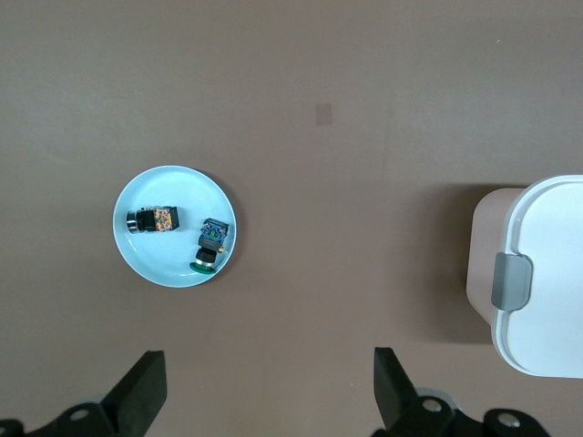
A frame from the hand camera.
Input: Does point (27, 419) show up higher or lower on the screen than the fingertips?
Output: lower
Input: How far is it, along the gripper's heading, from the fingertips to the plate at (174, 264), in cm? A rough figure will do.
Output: about 38cm
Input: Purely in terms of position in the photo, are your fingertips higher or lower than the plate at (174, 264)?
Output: lower
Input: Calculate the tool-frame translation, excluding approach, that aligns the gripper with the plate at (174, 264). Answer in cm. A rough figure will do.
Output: 18cm left and 4cm down
